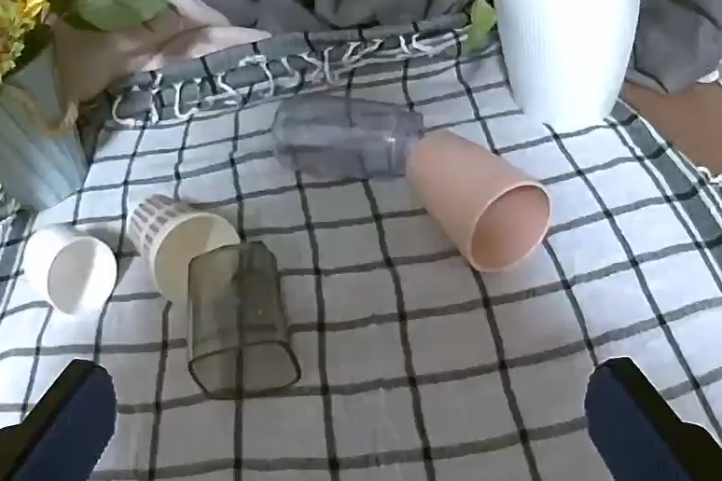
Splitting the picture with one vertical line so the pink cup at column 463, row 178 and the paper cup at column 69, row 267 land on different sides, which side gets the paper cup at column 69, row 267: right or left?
left
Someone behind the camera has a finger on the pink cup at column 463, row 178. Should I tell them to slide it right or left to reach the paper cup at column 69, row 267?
left
